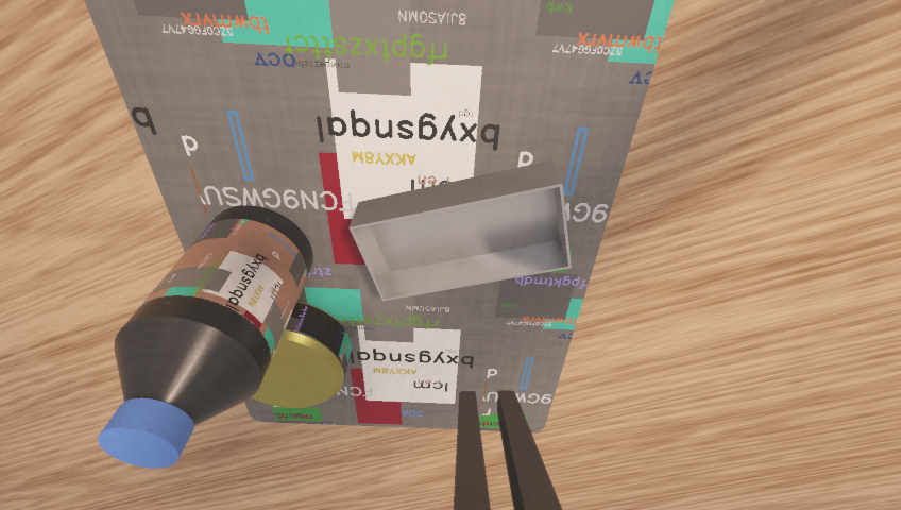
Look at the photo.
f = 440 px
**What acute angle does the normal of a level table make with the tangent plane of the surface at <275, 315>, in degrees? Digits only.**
0

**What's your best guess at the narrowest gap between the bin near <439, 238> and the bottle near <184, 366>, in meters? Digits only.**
0.04

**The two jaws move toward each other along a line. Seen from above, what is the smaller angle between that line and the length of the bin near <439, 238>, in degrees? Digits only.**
14

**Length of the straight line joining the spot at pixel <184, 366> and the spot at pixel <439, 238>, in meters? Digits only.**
0.15

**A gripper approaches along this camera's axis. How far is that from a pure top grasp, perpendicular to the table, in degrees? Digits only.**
37

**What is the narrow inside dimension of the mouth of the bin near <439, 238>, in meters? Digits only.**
0.05

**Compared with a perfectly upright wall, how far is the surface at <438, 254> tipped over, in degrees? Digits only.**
90

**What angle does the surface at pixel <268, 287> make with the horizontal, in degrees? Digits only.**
90

